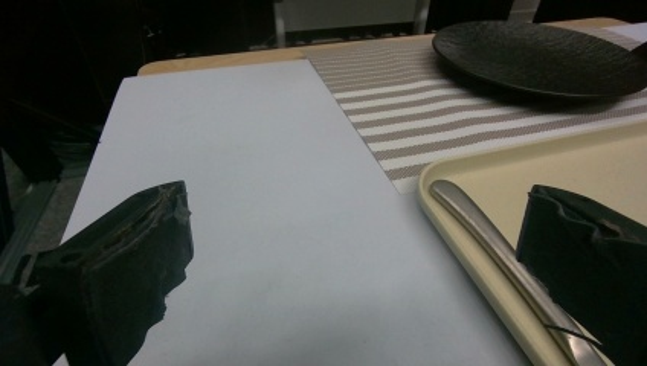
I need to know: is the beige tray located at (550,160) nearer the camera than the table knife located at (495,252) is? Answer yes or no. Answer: no
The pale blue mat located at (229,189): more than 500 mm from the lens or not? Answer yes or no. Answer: no
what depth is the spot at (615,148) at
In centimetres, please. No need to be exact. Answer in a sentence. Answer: The range from the camera to the spot at (615,148) is 26 cm.
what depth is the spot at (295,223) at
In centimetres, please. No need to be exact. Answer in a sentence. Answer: The z-distance from the camera to the spot at (295,223) is 20 cm.
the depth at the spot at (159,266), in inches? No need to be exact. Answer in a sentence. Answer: The depth of the spot at (159,266) is 3 in.
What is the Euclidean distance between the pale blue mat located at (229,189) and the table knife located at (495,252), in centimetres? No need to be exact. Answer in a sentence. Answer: A straight line from the pale blue mat located at (229,189) to the table knife located at (495,252) would be 17 cm long.
